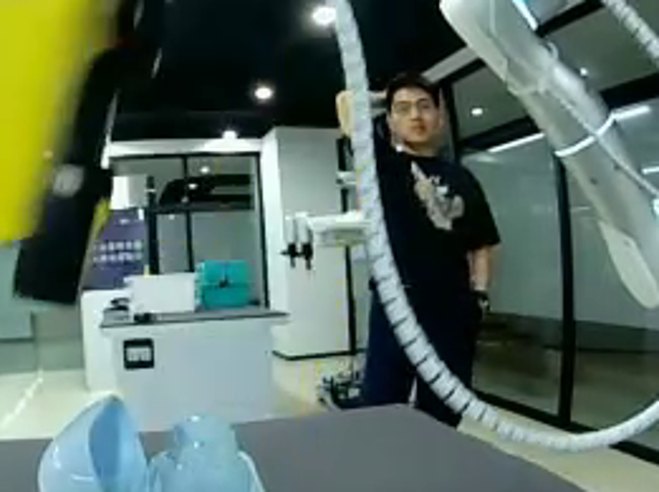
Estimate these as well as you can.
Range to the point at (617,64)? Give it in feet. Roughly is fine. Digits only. 8
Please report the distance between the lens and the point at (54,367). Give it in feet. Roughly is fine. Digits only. 14
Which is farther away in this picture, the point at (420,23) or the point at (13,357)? point at (13,357)
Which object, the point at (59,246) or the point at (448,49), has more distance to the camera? point at (448,49)
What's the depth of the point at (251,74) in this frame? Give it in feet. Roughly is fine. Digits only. 14
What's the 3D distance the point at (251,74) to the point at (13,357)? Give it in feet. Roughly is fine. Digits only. 11
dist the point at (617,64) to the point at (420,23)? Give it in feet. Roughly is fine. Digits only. 5
